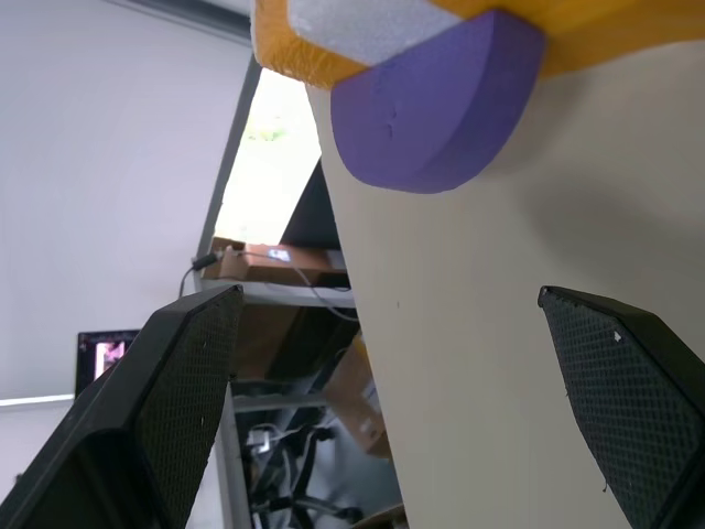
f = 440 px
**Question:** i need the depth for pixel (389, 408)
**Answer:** Maybe 27.6 centimeters.

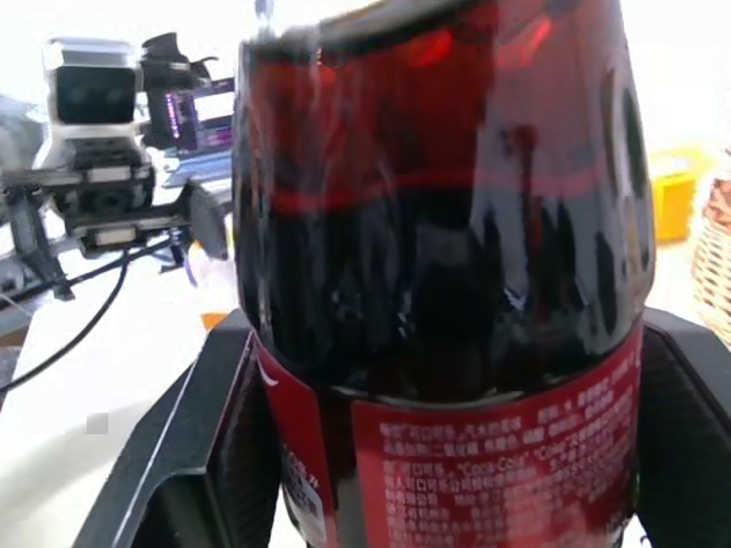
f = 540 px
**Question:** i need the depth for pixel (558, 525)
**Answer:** Maybe 6.1 centimeters.

